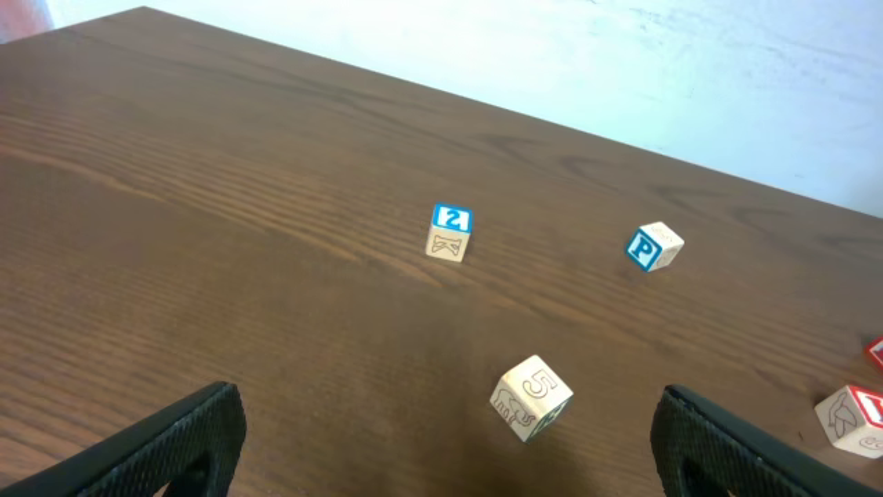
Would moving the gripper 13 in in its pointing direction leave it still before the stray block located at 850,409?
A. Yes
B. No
B.
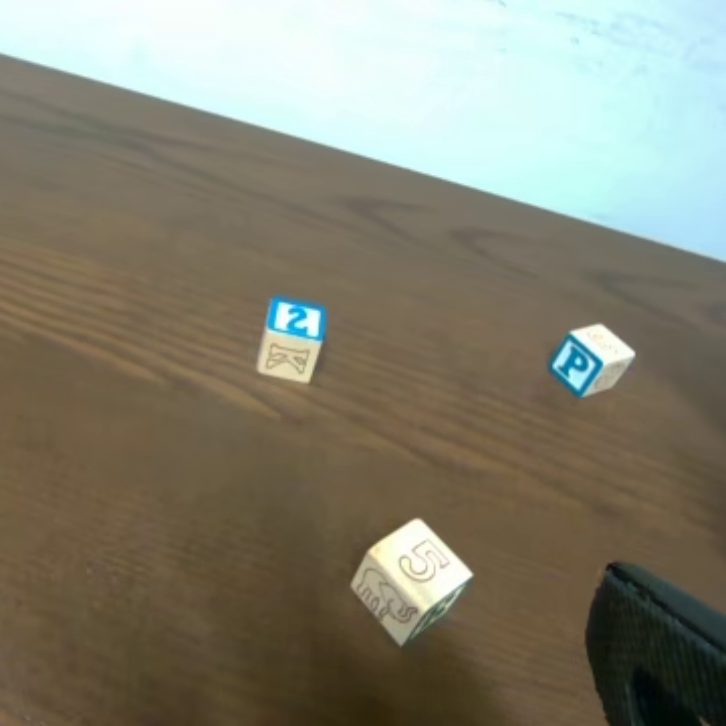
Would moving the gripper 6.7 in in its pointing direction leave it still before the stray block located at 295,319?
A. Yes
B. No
A.
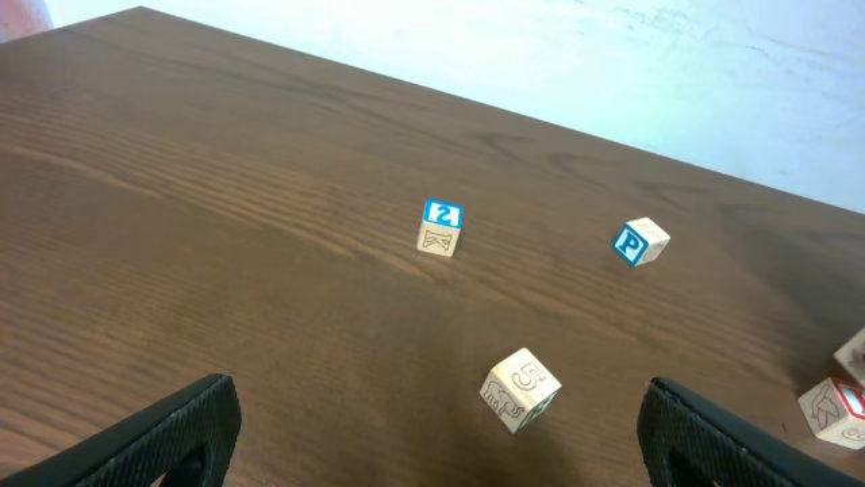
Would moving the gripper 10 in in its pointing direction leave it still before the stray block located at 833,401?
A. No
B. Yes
A.
